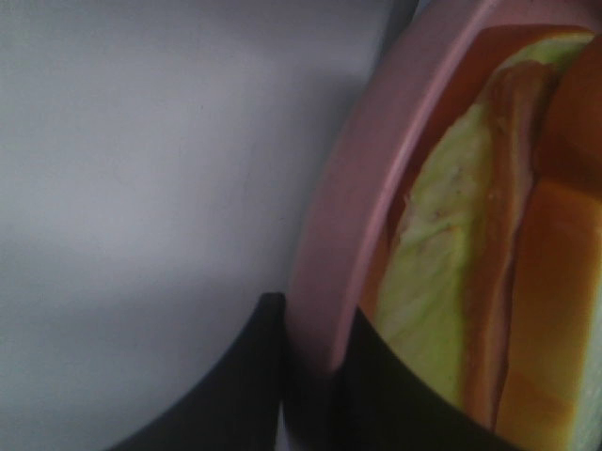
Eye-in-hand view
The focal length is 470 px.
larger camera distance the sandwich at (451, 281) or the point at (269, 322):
The sandwich at (451, 281).
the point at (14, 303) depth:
17 cm.
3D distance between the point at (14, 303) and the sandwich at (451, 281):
15 cm.
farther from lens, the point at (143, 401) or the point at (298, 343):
The point at (143, 401).
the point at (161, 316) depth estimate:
20 cm.
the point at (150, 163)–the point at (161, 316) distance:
7 cm.
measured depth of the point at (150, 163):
19 cm.
